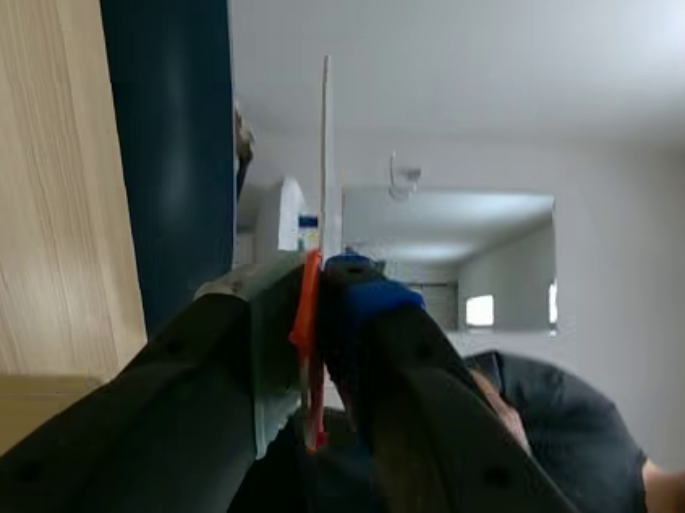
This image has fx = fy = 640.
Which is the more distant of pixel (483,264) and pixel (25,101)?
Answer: pixel (483,264)
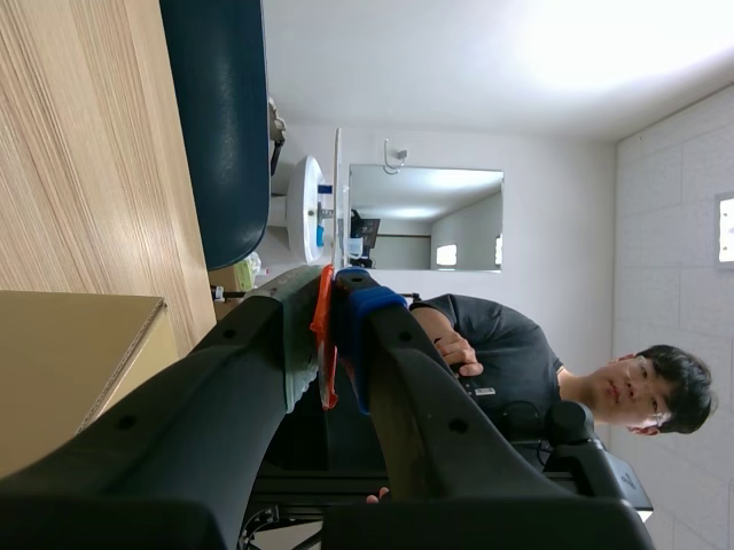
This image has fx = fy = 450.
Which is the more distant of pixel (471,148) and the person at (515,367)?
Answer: pixel (471,148)
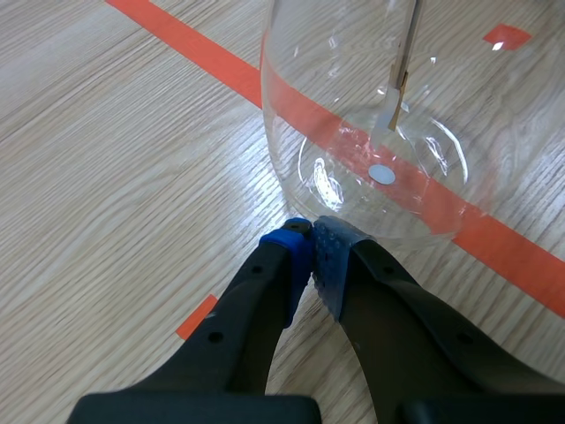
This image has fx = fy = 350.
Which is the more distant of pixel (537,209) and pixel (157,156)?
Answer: pixel (157,156)
